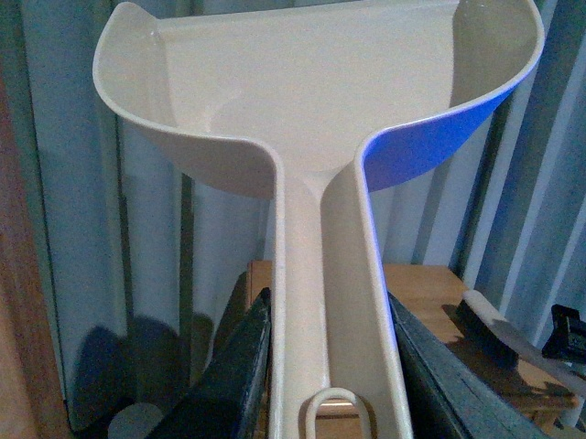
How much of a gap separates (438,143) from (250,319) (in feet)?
0.284

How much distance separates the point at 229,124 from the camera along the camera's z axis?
21.8 cm

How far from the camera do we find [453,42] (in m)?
0.217

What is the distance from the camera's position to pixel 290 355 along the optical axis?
8.5 centimetres

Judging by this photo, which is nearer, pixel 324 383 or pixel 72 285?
pixel 324 383

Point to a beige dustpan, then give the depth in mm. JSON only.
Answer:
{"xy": [311, 110], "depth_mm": 214}

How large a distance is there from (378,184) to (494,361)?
593mm

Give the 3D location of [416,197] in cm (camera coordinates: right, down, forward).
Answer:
(28.2, -6.2, 83.3)

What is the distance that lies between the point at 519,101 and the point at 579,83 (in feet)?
0.369

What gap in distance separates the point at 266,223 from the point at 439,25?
0.617 metres

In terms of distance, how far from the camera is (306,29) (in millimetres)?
231

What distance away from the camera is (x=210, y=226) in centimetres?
78.7

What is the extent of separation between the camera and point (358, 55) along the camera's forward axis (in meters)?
0.223

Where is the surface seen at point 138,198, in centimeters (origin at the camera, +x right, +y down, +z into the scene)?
(-31.1, -5.1, 73.8)

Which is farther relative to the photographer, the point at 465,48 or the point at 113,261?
the point at 113,261

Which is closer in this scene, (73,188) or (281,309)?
(281,309)

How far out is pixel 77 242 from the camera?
744mm

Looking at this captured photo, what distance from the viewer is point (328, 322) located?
0.102m
